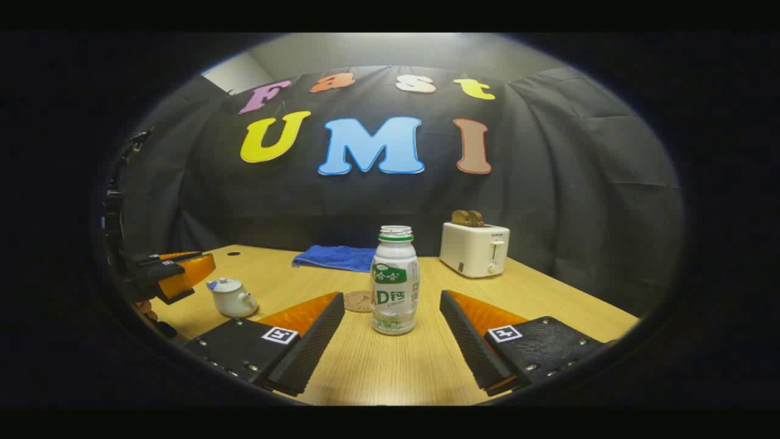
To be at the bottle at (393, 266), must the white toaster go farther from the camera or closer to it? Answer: closer
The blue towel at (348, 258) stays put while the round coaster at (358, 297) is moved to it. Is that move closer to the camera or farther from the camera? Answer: farther
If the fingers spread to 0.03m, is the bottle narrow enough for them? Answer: Nope
